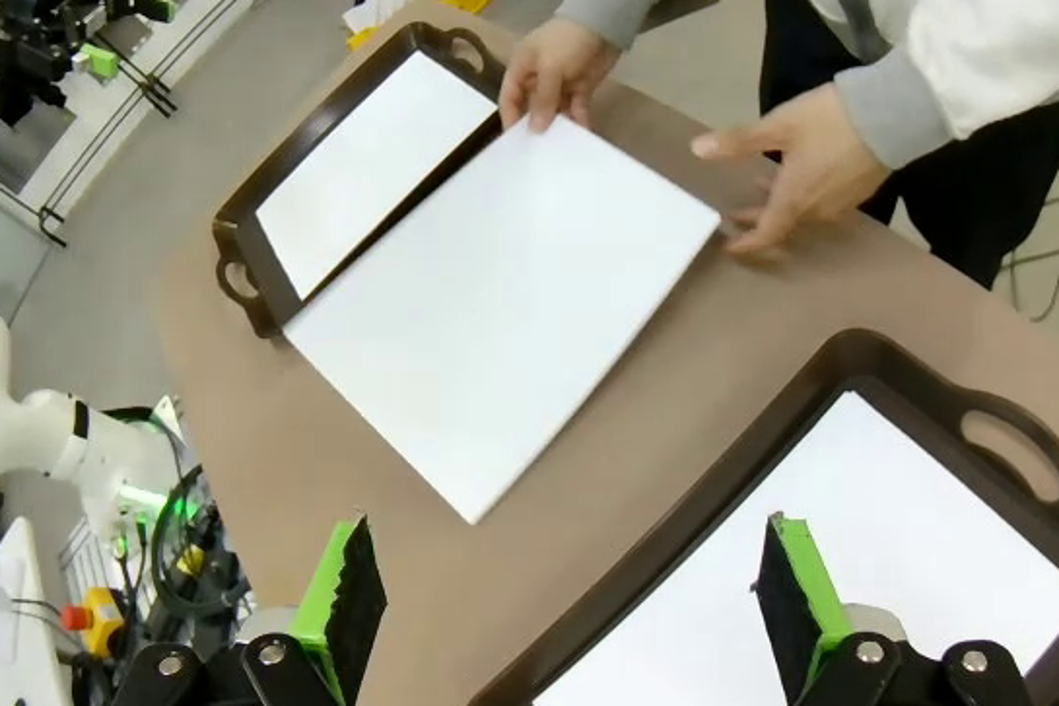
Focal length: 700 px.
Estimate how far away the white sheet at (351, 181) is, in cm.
82.3
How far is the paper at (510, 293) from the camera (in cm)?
57.8
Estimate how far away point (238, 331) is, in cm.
75.7
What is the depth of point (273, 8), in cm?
360.8
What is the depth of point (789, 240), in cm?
51.6
